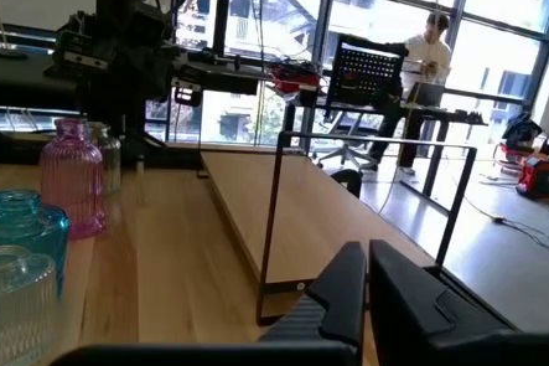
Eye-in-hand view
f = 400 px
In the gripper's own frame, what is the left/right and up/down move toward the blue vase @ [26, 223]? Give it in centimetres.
The gripper should go 24.4 cm left and 7.8 cm down.

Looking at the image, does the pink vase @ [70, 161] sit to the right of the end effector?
Nope

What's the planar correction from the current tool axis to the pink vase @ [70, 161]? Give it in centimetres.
You'd move 27.6 cm left and 6.2 cm down.

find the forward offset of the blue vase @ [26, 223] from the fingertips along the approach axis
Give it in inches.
7.2 in.

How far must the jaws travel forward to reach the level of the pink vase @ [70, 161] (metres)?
Roughly 0.298 m ahead of the tips.

